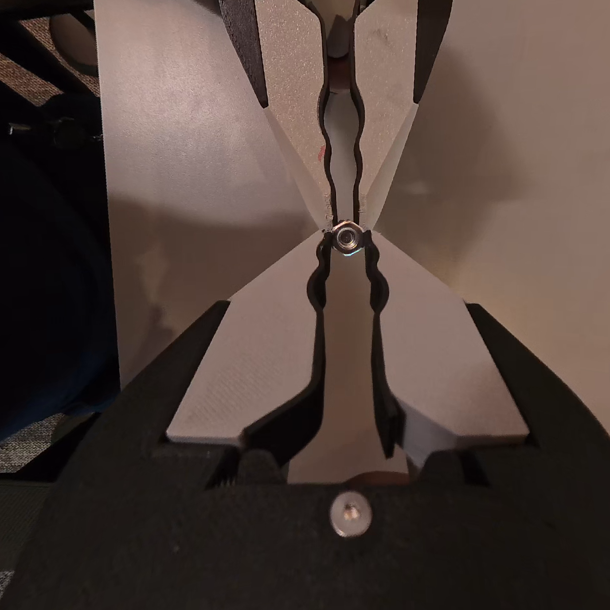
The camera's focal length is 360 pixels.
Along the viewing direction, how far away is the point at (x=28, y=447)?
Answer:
49.2 in
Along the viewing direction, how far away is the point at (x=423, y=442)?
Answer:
2.7 in
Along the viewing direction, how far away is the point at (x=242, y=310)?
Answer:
3.8 in
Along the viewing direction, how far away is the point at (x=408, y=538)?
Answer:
1.9 in
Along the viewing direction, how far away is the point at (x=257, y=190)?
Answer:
10.8 in
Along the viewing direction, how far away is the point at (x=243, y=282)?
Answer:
11.3 in
